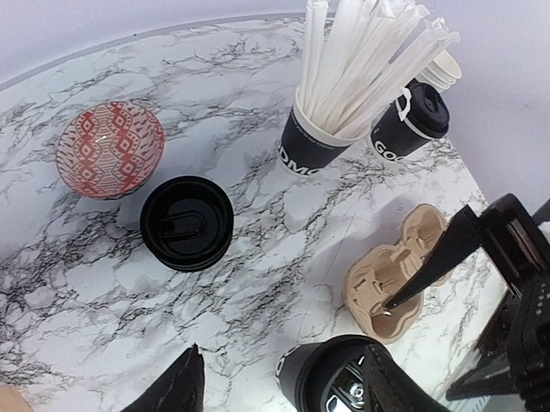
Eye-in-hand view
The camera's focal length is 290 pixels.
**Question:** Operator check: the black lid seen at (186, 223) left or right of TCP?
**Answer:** Going by the photo, left.

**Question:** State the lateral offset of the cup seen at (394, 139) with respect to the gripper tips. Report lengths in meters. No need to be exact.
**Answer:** 0.16 meters right, more or less.

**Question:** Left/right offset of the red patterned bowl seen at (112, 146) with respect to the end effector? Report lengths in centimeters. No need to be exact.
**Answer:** It's 20 centimeters left.

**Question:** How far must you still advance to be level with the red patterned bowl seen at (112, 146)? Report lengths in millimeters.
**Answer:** Approx. 238 millimeters.

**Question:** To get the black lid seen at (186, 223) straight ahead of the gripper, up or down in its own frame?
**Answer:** Shift down.

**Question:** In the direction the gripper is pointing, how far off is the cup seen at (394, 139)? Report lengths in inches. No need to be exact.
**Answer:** About 13 inches along the axis.

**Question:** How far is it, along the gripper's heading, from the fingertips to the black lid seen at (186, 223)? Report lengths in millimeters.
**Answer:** Approximately 182 millimeters.

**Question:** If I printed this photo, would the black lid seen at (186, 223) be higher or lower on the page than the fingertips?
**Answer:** In the photo, the black lid seen at (186, 223) appears higher than the fingertips.

